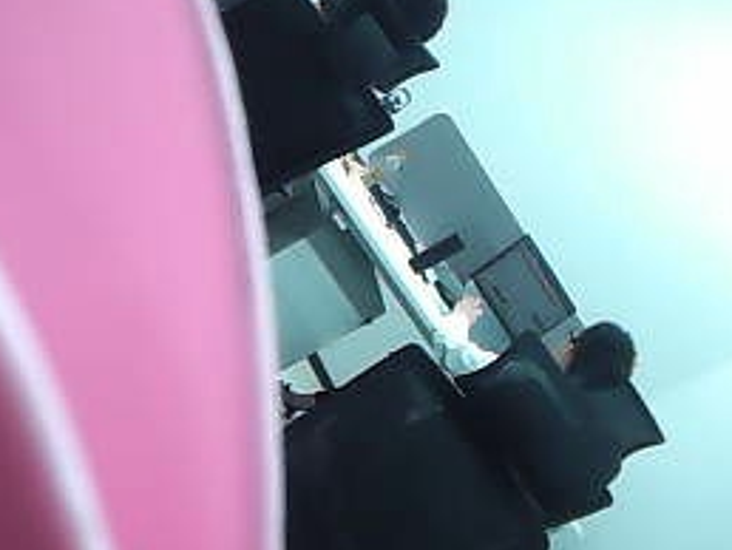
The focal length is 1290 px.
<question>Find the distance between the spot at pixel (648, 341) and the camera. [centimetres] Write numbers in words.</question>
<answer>Four hundred ninety-four centimetres.</answer>
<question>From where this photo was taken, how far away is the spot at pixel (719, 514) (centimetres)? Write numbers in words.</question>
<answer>Four hundred fifty-three centimetres.</answer>
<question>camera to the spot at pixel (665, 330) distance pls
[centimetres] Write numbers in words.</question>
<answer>Four hundred ninety-three centimetres.</answer>
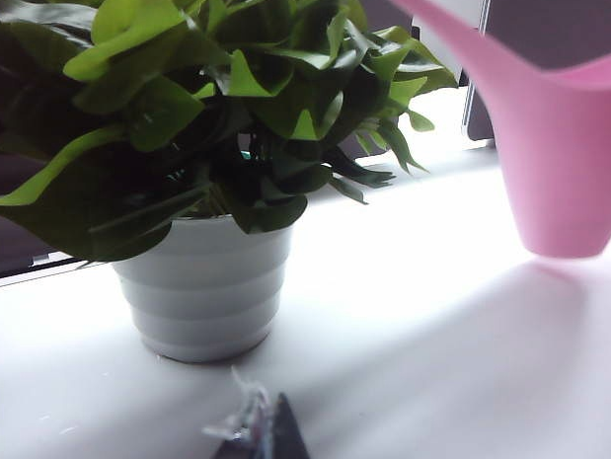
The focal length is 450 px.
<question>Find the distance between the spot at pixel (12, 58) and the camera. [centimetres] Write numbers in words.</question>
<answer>Twenty centimetres.</answer>
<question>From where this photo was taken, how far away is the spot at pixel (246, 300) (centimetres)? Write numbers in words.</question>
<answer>Thirty-three centimetres.</answer>
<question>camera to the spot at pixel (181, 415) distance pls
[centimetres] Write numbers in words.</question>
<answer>Thirty-one centimetres.</answer>
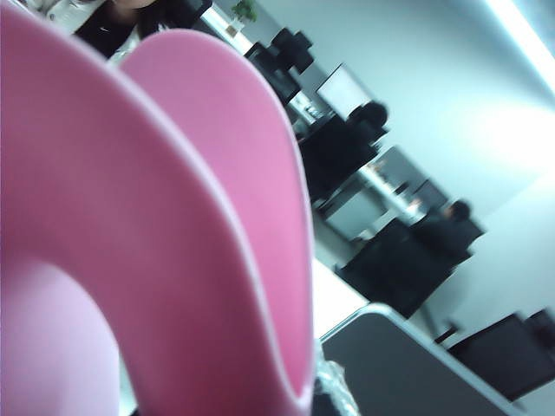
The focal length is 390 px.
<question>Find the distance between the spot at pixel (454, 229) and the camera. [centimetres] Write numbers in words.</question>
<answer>Two hundred twelve centimetres.</answer>
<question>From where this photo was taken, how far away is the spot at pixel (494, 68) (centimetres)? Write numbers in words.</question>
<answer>Four hundred five centimetres.</answer>
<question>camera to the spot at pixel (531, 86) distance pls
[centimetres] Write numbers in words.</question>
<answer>Four hundred ten centimetres.</answer>
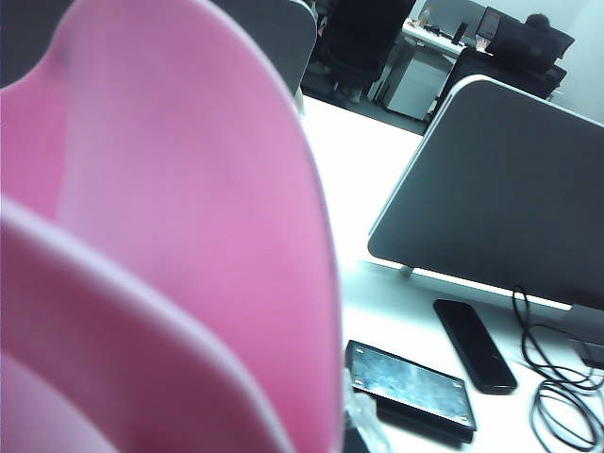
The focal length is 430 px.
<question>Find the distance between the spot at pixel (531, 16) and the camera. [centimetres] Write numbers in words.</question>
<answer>Three hundred forty-one centimetres.</answer>
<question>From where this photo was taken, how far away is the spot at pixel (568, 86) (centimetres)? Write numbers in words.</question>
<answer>Three hundred ninety-six centimetres.</answer>
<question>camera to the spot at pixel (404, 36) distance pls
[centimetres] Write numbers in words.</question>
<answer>Three hundred eighty-two centimetres.</answer>
